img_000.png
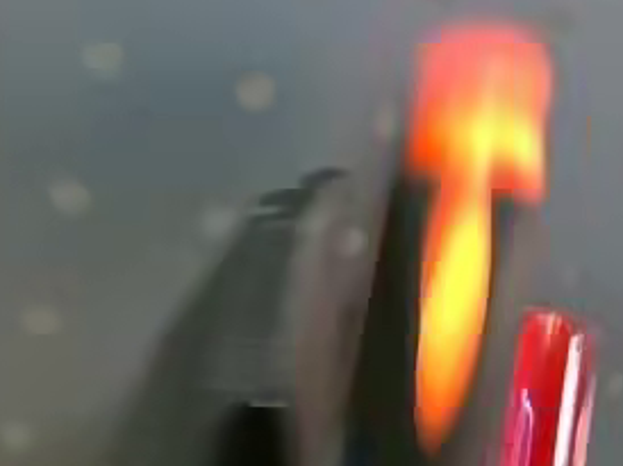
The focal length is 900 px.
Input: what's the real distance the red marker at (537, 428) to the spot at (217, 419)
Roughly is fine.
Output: 9 centimeters.
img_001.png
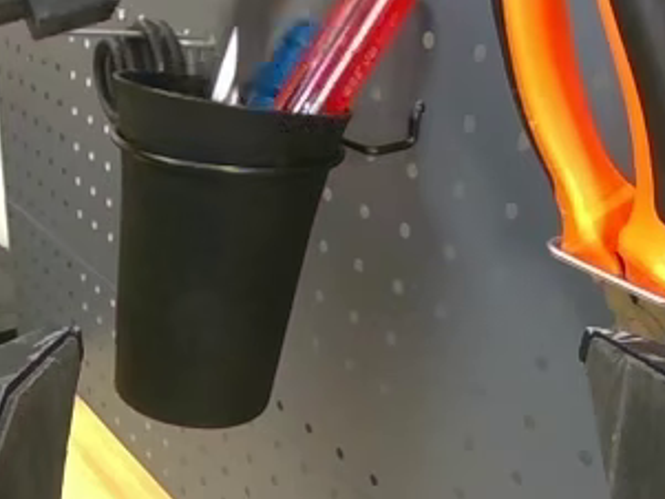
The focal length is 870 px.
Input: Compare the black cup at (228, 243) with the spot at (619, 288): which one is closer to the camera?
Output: The spot at (619, 288).
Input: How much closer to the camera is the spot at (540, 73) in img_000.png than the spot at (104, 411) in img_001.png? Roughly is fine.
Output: 48 centimeters.
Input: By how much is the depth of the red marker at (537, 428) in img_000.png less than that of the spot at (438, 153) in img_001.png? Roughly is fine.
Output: 18 centimeters.
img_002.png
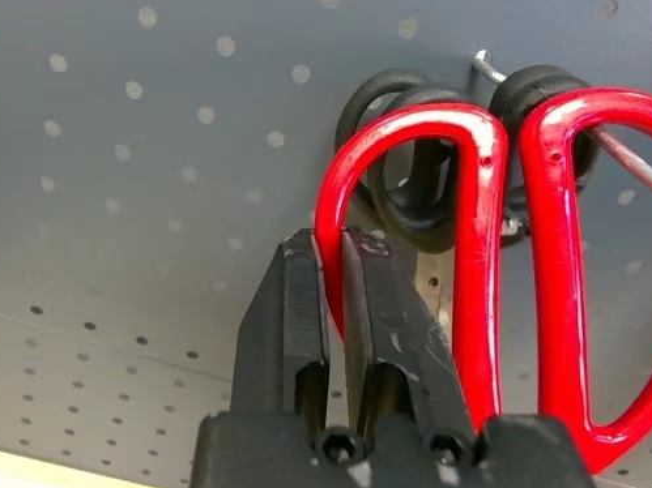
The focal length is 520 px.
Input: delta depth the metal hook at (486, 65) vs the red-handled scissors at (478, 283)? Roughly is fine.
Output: 4 centimeters.
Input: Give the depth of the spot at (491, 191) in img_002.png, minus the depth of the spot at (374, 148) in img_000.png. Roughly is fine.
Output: -5 centimeters.
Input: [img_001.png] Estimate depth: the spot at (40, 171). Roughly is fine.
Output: 65 centimeters.
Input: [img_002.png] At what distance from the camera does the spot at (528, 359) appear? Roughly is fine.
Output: 24 centimeters.
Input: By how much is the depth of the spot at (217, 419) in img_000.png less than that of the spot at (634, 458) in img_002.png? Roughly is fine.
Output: 22 centimeters.
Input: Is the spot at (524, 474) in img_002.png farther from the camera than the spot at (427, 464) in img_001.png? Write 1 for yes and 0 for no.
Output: 0
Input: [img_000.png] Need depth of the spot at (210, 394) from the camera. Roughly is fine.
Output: 8 centimeters.
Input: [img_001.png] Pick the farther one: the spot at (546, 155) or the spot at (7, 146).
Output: The spot at (7, 146).
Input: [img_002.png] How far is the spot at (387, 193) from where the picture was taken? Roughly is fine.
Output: 14 centimeters.
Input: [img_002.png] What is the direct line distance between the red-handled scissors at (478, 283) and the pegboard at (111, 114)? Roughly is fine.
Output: 13 centimeters.
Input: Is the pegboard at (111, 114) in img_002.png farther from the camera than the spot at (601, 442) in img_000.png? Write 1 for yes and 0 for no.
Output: 0
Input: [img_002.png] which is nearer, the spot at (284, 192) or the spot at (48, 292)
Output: The spot at (284, 192).
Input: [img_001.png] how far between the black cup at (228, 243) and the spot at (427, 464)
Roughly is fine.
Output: 14 centimeters.
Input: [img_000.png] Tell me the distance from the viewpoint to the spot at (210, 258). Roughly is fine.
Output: 16 centimeters.
